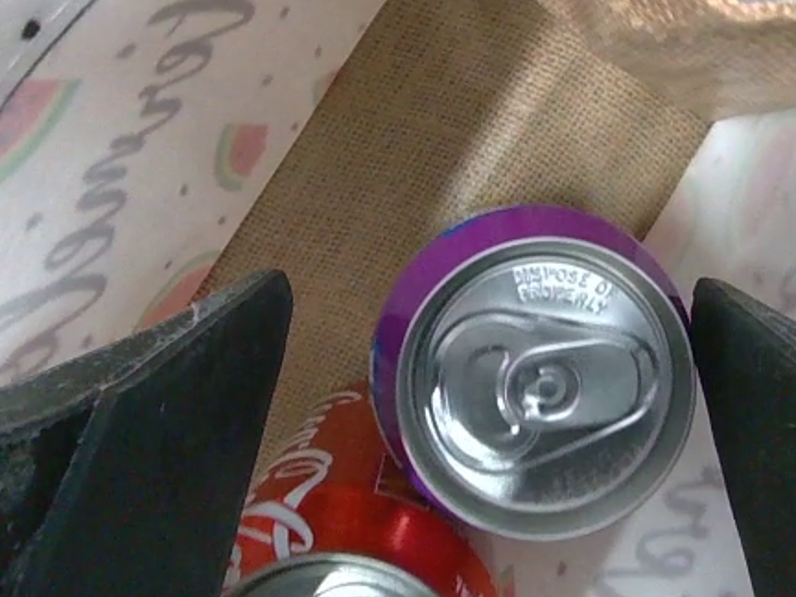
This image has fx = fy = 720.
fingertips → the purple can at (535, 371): 2.4 cm
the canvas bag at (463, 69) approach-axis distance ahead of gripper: 10.5 cm
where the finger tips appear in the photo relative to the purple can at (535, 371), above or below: above
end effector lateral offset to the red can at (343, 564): left: 2.8 cm
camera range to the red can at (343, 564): 12.7 cm
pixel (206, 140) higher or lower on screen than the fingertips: higher
